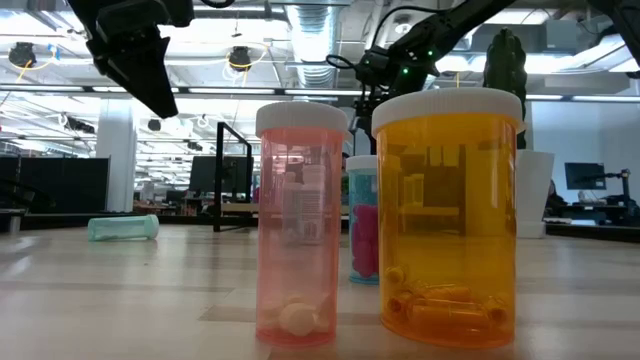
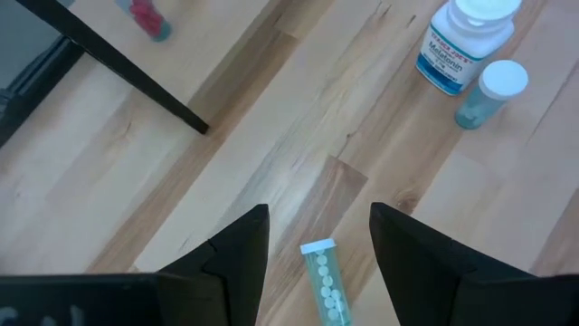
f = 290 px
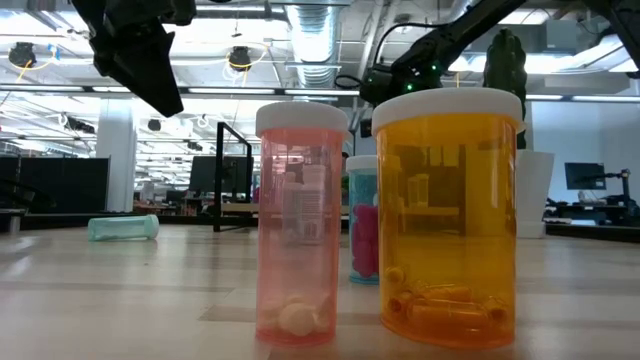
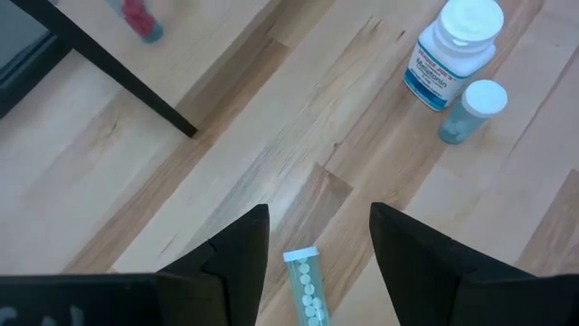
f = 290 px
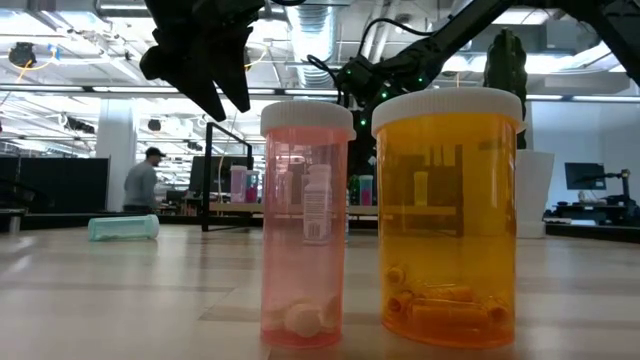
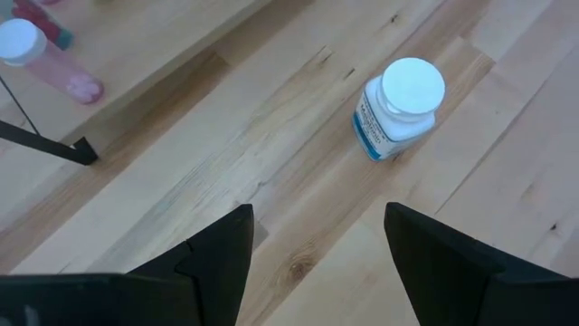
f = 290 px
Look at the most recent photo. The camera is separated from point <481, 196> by 24.5 centimetres.
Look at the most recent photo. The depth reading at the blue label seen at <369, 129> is 22.4 centimetres.
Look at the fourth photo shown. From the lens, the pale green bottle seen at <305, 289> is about 21.7 centimetres away.
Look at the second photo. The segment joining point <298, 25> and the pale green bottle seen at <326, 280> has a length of 24.7 centimetres.
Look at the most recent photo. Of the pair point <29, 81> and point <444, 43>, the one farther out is point <444, 43>.
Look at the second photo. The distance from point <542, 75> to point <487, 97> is 9.8 centimetres.
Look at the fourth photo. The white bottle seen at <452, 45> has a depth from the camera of 19.5 centimetres.
